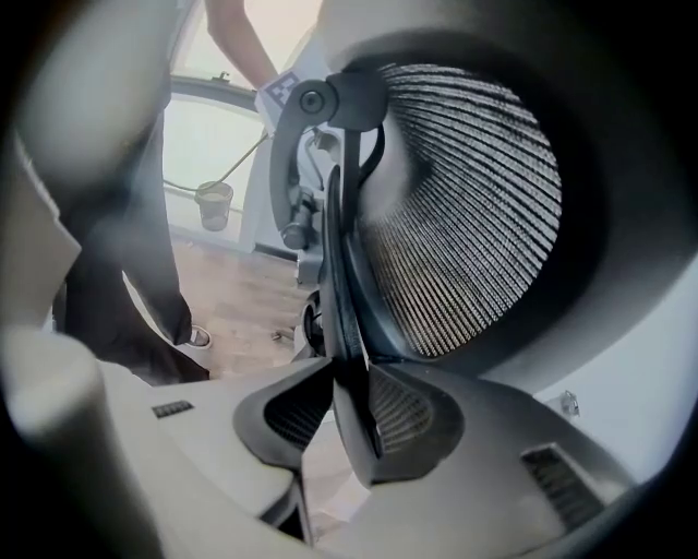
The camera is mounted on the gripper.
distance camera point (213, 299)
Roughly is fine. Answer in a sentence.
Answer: Seen from the camera, point (213, 299) lies at a depth of 832 millimetres.
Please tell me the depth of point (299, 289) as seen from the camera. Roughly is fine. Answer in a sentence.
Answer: Point (299, 289) lies at roughly 1222 millimetres from the camera.
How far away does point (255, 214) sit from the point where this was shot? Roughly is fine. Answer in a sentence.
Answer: The range from the camera to point (255, 214) is 902 millimetres.
